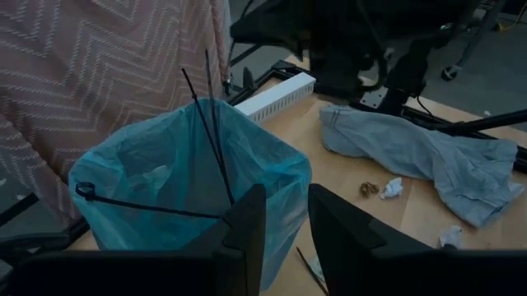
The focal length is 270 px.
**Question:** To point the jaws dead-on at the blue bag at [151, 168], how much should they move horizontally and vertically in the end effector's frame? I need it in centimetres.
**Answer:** 15.5 to the left / 8.0 down

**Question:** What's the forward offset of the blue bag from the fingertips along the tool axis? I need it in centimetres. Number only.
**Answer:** 21.0

